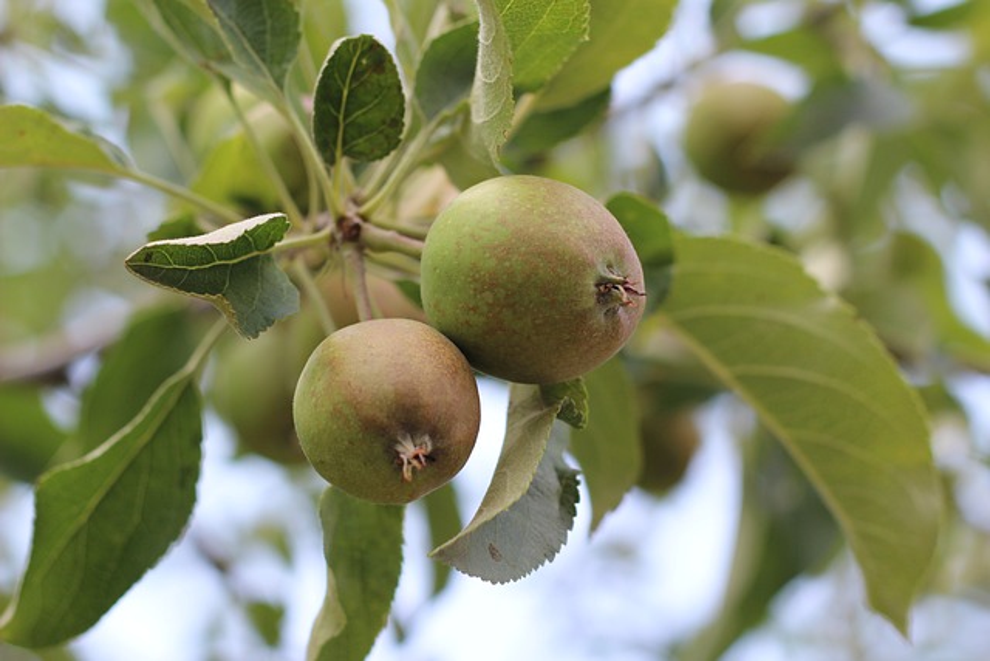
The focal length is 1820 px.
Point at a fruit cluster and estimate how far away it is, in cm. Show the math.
Position in the image: (481, 319)
Edges: (317, 468), (608, 214)
Apparent size = sqrt((608 - 317)^2 + (468 - 214)^2) = 386 px
Actual size ≈ 6.2 cm
Depth = focal length * actual size / apparent size = 1820 * 6.2 / 386 = 29.2 cm
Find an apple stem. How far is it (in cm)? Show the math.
Position in the image: (358, 280)
Edges: (348, 243), (367, 319)
Apparent size = sqrt((367 - 348)^2 + (319 - 243)^2) = 78 px
Actual size ≈ 1.4 cm
Depth = focal length * actual size / apparent size = 1820 * 1.4 / 78 = 32.7 cm
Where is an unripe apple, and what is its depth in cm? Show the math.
Position in the image: (531, 279)
Edges: (429, 232), (634, 327)
Apparent size = sqrt((634 - 429)^2 + (327 - 232)^2) = 226 px
Actual size ≈ 3.6 cm
Depth = focal length * actual size / apparent size = 1820 * 3.6 / 226 = 29.0 cm
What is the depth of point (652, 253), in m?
0.37
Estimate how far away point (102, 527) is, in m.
0.36
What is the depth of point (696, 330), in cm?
42.2
